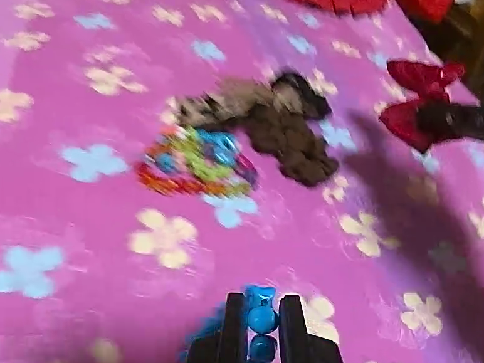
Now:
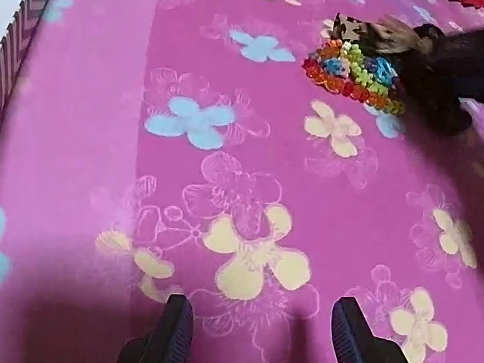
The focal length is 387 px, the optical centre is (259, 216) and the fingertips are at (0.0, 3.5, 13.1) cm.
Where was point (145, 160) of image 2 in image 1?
out of view
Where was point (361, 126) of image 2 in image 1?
[196, 224]
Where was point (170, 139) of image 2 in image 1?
[7, 295]
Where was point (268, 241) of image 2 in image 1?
out of view
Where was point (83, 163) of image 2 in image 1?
out of view
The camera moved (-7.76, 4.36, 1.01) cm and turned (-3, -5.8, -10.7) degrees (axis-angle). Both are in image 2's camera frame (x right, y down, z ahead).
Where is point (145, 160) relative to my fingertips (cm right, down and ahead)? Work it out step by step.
Match in image 1: out of view, so can't triangulate
Depth by eye: about 16.2 cm
Right of the camera = (x - centre x) * depth / focal length = (145 - 259) * 16.2 / 387 = -4.8 cm
Down from the camera = (y - centre y) * depth / focal length = (160 - 216) * 16.2 / 387 = -2.3 cm
From the fingertips = (right, down, depth) - fingertips = (-4.8, -2.3, 16.2) - (0.0, 3.5, 13.1) = (-4.8, -5.8, 3.1) cm
Would closing now pinch that exact spot? no
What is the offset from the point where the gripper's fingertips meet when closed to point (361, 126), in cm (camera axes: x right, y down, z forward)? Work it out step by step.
Match in image 1: (196, 224)
Lens distortion: small
With the camera's turn undone = (196, 224) rotated by (3, 5.8, 10.7) degrees = (237, 196)
Parallax in x = 237 - 361 = -124 px
Pixels from centre = 237 - 259 = -22 px
Depth = (focal length * move right - pixels from centre * move ahead) / parallax = (387 * (-7.76) - (-22) * 1.01) / (-124) = (-3003.12 - (-22.22)) / (-124) = -2980.9 / (-124) = 24.0 cm
Right of the camera: about 6.6 cm
Down from the camera: about -5.8 cm
From the fingertips = (right, down, depth) - fingertips = (6.6, -5.8, 24.0) - (0.0, 3.5, 13.1) = (6.6, -9.3, 10.9) cm
Would closing now pinch that exact spot? no
